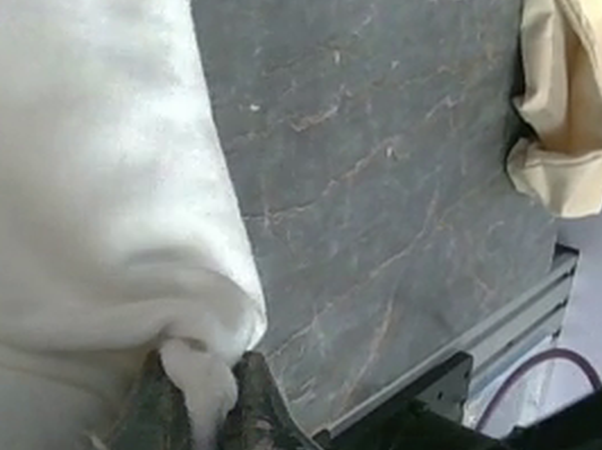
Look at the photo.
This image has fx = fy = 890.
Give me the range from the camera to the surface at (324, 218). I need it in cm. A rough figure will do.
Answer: Close to 42cm.
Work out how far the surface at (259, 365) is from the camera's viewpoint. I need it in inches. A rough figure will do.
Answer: Maybe 5in.
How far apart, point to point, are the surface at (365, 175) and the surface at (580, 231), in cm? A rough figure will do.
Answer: Roughly 41cm.
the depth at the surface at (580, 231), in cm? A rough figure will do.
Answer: Estimated at 79cm.
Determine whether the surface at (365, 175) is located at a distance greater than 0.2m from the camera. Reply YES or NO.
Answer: YES
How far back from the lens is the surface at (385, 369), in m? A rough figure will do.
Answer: That's 0.53m.
